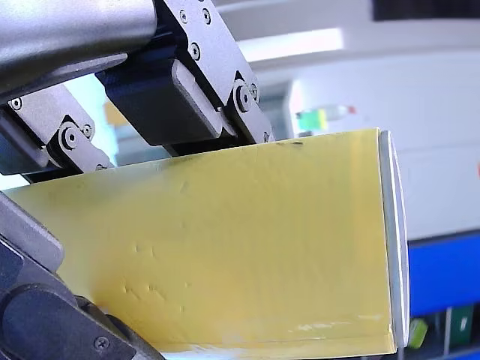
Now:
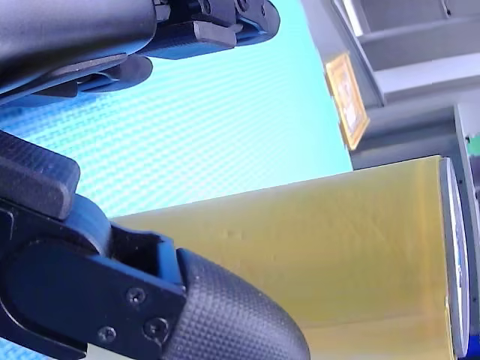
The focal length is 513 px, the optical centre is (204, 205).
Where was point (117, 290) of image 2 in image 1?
on the gripper
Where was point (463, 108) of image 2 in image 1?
[299, 84]
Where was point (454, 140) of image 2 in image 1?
[280, 117]
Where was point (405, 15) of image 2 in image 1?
out of view
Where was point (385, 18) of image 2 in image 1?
out of view
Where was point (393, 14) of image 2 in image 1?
out of view
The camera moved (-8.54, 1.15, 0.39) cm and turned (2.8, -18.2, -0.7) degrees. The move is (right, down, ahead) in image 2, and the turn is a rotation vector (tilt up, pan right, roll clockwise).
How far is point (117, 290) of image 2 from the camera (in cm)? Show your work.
Match in image 1: it moves with the camera, so can't triangulate
Estimated depth ~ 10.4 cm
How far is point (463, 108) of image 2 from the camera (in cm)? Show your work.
Match in image 1: (299, 84)
Lens distortion: too large to triangulate
Estimated depth ~ 218.6 cm
